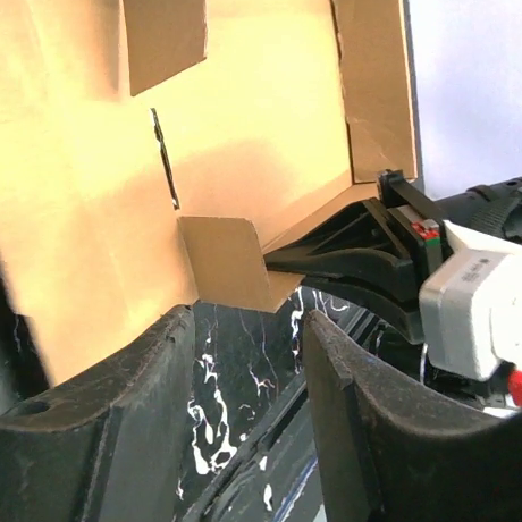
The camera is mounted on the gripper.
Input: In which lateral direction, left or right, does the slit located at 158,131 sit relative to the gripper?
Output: Left
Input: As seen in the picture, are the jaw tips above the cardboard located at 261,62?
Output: No
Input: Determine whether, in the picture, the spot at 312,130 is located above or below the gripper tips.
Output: Above
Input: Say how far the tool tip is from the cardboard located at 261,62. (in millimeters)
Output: About 265 millimeters
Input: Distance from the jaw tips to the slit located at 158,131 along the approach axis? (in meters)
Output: About 0.153 meters
